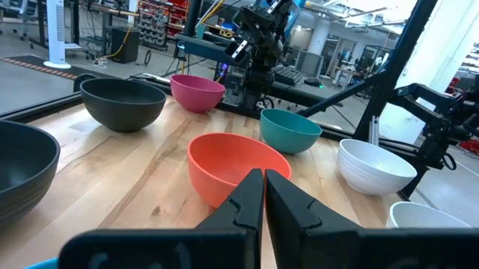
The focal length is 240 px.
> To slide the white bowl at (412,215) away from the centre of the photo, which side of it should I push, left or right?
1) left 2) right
1) left
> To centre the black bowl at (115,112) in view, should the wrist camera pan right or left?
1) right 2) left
2) left
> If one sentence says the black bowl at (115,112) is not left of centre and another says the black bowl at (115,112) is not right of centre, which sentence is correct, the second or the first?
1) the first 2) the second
2) the second
